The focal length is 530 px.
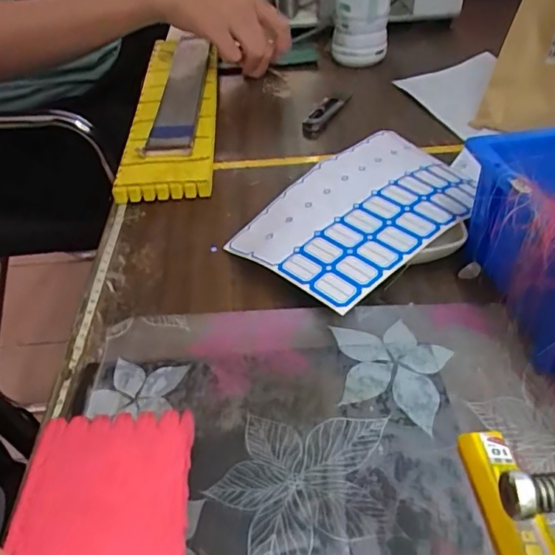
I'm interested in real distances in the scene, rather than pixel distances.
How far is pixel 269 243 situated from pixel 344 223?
0.174 feet

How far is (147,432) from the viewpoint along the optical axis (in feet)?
0.845

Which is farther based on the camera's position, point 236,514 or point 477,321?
point 477,321

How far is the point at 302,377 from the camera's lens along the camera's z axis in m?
0.293

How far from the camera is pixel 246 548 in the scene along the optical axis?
0.226 meters

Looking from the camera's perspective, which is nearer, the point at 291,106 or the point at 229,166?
the point at 229,166

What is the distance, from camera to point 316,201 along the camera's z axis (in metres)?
0.381

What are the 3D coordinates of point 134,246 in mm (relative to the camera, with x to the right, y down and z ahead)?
(-106, -23, 394)

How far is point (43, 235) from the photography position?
850 millimetres

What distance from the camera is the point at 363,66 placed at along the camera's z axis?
0.651 meters

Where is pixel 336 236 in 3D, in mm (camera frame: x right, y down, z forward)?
(39, -27, 350)

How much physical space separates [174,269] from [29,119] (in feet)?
1.508

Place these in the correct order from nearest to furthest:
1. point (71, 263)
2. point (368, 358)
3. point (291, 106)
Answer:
1. point (368, 358)
2. point (291, 106)
3. point (71, 263)

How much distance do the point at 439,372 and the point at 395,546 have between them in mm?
99

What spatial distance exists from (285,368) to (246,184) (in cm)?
21.0

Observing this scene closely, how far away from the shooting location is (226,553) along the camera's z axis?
22.5cm

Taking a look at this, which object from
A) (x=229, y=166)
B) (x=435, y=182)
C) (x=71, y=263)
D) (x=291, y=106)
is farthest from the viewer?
(x=71, y=263)

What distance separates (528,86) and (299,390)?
395 millimetres

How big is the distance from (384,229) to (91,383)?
0.670 feet

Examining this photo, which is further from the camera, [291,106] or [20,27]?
[20,27]

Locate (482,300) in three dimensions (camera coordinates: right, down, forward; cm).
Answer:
(12.9, 1.4, 33.4)

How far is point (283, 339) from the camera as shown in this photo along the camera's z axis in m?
0.315

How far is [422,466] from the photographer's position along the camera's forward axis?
250 millimetres
